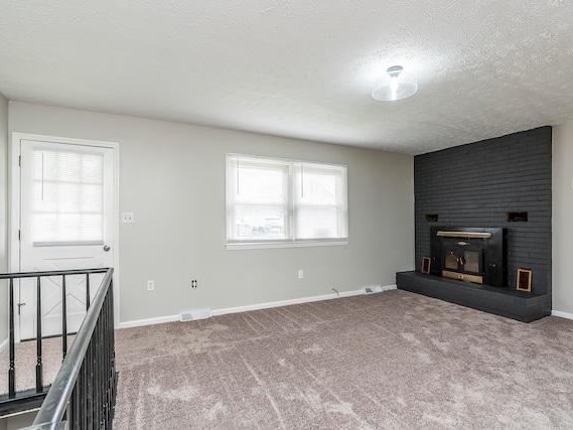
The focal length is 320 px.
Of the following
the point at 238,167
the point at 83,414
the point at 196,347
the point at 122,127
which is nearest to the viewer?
the point at 83,414

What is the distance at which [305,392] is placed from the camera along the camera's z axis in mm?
2219

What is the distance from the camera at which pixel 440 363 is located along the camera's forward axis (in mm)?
2658

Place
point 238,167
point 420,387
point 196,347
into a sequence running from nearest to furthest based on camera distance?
point 420,387, point 196,347, point 238,167

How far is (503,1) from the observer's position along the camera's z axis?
1748 millimetres

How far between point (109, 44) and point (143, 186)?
71.2 inches

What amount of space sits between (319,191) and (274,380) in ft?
9.83

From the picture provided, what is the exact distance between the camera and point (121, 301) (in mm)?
3544

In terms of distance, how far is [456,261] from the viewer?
495 cm

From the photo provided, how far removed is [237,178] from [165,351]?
7.30 ft

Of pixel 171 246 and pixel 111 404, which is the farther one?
pixel 171 246

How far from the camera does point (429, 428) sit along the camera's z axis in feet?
6.02

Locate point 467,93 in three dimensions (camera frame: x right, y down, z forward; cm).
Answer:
(169, -114, 299)

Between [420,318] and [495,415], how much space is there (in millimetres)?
1904

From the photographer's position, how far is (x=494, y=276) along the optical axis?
439 centimetres

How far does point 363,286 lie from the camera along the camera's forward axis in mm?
5205

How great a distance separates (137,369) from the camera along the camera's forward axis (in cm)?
257

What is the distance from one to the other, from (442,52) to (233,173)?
2.73m

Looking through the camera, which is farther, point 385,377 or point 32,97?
point 32,97

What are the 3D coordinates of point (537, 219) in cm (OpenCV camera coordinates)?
(322, 5, 412)

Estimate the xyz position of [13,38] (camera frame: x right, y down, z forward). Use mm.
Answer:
(-1777, -1148, 2074)

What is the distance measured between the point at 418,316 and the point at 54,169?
4394mm

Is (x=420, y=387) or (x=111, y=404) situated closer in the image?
(x=111, y=404)
